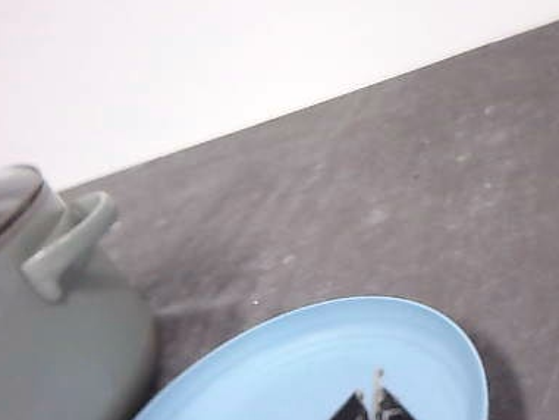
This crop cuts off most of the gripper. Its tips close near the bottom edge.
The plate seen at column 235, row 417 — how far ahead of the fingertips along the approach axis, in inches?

7 in.

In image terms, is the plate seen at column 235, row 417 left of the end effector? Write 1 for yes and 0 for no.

1

